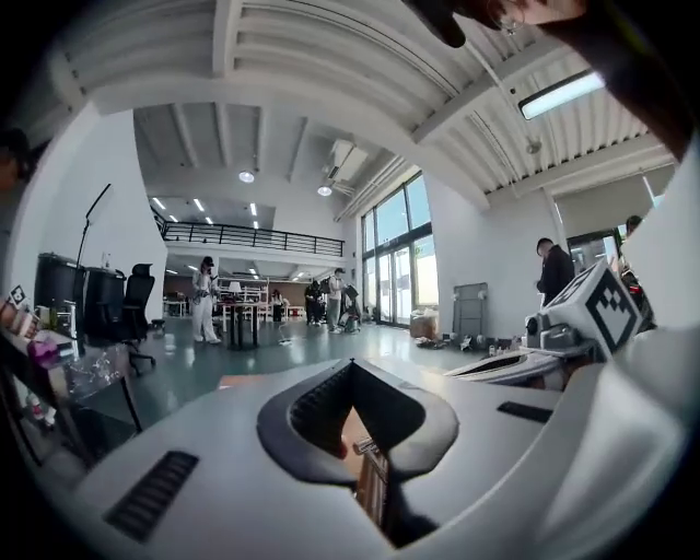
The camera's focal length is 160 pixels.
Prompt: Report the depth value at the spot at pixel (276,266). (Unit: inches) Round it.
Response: 260 in

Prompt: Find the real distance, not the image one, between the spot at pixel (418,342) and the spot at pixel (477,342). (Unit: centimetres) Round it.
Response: 107 cm

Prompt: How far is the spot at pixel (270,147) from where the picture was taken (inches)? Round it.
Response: 184 in

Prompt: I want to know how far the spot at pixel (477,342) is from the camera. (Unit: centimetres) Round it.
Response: 227 cm

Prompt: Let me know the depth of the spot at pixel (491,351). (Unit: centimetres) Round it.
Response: 194 cm

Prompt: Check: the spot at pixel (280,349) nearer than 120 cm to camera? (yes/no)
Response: no

